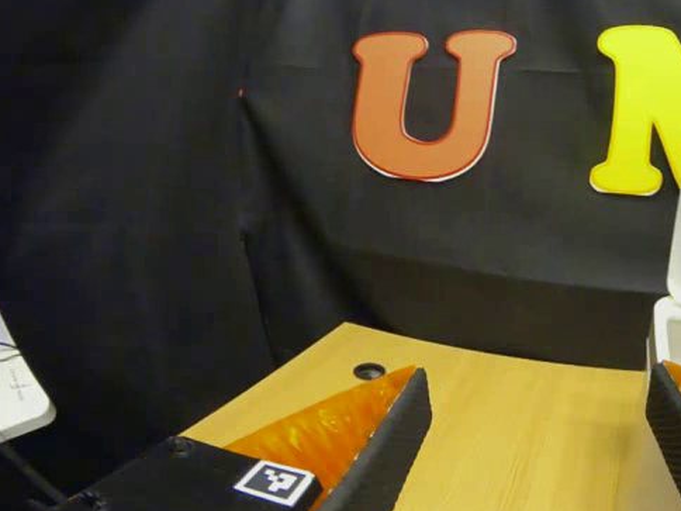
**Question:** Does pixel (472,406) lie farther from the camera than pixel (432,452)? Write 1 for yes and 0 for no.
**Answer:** 1

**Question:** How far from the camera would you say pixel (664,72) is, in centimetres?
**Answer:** Its depth is about 46.3 cm.

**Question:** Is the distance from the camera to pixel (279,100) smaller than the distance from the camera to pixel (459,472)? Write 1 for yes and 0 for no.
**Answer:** 0

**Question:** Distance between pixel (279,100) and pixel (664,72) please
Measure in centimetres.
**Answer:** 71.2 cm

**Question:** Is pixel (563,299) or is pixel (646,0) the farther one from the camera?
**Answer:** Looks like pixel (563,299).

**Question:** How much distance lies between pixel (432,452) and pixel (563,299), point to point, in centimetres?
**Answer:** My estimate is 35.7 cm.

